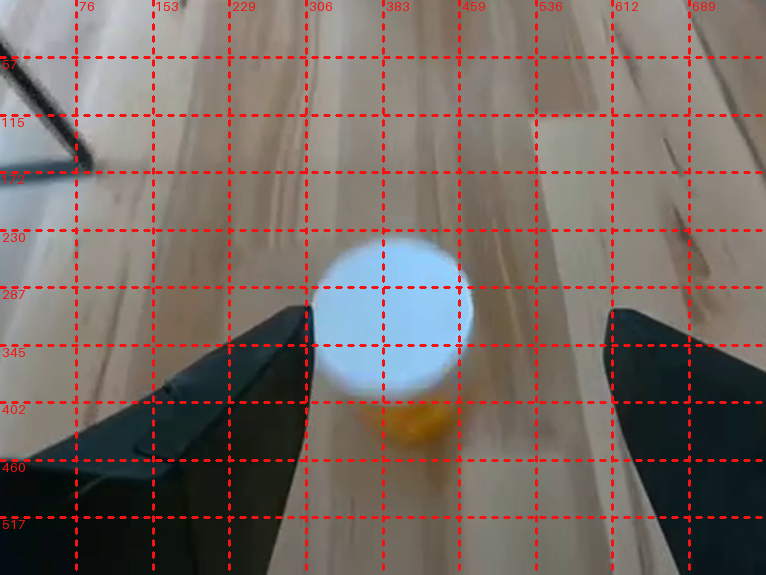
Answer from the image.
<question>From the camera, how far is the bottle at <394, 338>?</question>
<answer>169 mm</answer>
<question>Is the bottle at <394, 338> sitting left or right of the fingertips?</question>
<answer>Left</answer>
